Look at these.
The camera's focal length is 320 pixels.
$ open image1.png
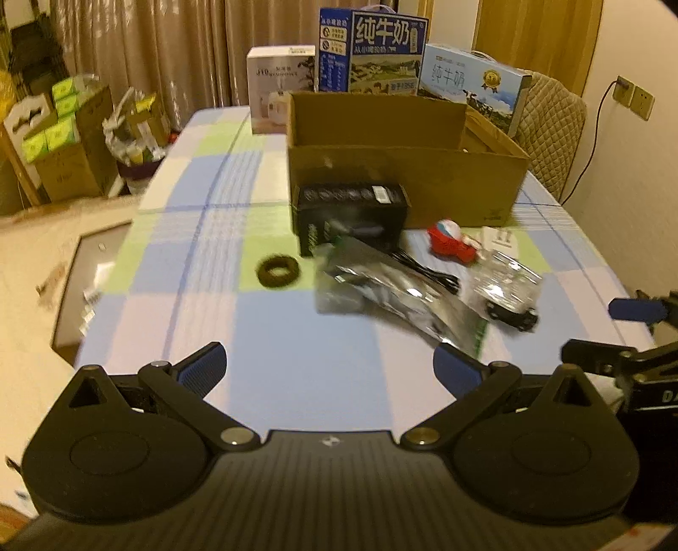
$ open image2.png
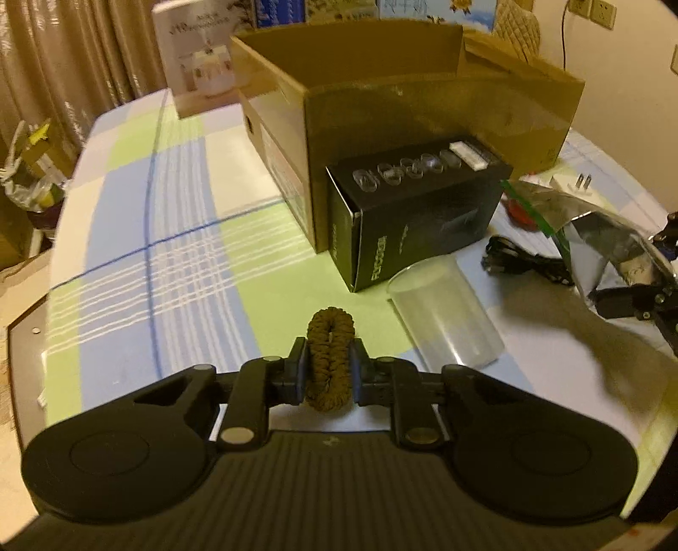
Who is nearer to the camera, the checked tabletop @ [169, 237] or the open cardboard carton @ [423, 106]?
open cardboard carton
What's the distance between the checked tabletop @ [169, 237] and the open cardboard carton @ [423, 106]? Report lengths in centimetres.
23.1
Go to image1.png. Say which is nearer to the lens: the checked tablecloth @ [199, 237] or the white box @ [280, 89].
checked tablecloth
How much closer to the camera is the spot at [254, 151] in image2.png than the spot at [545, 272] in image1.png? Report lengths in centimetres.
5.7
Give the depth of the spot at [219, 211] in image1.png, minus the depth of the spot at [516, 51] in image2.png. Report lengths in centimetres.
17.2
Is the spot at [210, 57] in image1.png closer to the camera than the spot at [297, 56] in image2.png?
No.
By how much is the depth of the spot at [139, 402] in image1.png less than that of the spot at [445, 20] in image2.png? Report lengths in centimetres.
38.6
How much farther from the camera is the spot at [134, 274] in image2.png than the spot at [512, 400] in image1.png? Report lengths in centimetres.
15.6
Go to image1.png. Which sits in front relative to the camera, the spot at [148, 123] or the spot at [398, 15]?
spot at [398, 15]
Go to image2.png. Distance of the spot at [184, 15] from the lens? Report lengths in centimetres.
27.8
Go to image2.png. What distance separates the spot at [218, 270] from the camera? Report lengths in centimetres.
23.4
